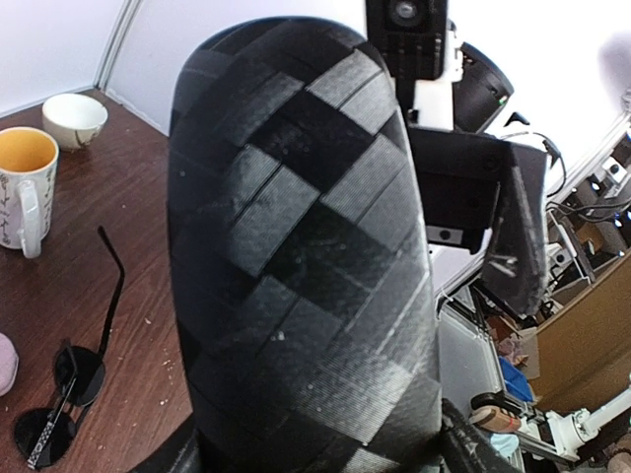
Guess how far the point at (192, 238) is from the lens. 7 cm
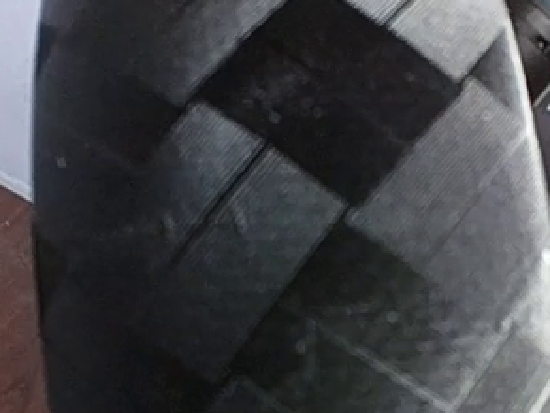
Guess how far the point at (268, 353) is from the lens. 6 cm
